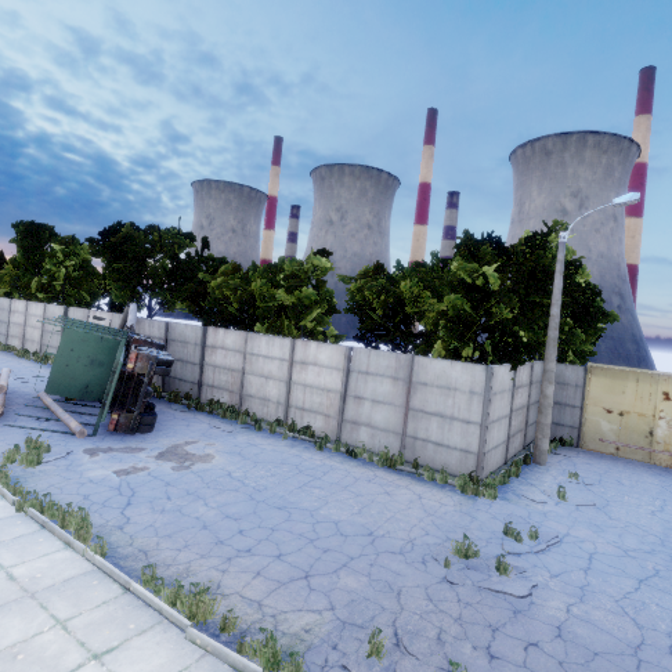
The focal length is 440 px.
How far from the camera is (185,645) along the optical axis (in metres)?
6.44

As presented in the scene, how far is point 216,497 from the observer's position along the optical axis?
11401mm

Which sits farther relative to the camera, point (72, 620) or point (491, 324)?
point (491, 324)

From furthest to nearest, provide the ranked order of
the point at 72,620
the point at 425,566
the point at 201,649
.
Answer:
1. the point at 425,566
2. the point at 72,620
3. the point at 201,649

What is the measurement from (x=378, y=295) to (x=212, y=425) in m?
8.81

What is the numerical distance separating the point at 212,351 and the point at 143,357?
6043 millimetres

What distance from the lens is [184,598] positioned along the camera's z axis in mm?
6992

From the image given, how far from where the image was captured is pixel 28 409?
18.1 m

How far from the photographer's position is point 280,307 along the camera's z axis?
70.5 ft

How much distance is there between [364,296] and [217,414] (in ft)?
28.2

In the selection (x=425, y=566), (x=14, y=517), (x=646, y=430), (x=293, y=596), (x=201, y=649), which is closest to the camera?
(x=201, y=649)

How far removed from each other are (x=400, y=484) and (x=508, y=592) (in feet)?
18.1

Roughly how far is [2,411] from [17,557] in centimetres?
1061

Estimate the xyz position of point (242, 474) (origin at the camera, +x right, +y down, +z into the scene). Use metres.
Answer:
(-2.63, 4.00, 13.06)

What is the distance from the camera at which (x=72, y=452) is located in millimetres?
13735

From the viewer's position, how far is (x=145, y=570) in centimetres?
813

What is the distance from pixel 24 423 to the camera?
16.2 meters

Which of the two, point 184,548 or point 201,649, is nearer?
point 201,649

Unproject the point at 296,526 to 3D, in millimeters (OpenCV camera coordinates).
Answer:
(-850, 4284, 10183)

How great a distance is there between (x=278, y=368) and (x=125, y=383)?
589cm

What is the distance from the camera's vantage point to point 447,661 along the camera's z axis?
6.41m

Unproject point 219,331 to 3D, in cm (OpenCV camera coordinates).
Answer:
(-548, -23, 2147)
